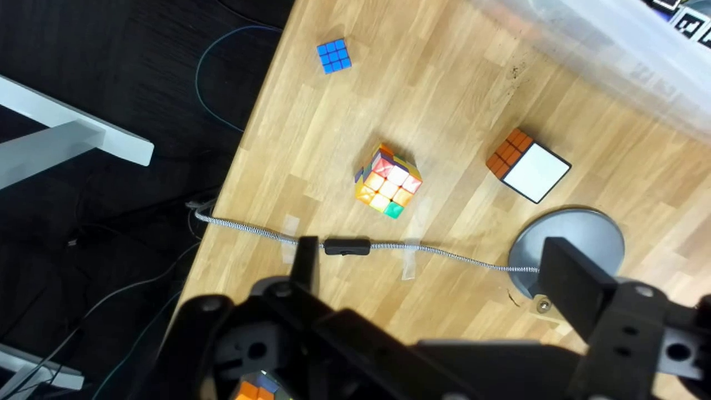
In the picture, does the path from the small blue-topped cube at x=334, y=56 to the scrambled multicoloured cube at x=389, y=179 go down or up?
Down.
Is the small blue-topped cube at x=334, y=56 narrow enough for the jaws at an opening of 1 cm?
No.
